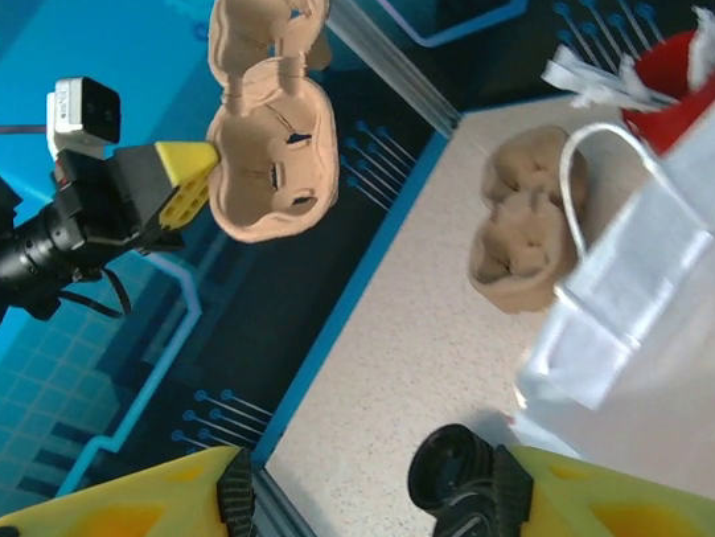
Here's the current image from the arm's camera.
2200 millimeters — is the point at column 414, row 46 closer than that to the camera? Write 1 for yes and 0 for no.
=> 1
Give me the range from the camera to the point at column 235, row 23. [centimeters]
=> Roughly 38.6 centimeters
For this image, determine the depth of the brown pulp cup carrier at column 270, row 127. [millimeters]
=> Roughly 374 millimeters
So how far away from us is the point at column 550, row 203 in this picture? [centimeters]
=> Roughly 53.5 centimeters
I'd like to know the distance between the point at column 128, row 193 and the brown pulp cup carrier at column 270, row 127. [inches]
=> Roughly 4.3 inches
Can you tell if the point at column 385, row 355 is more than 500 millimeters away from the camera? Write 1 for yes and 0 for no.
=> 1
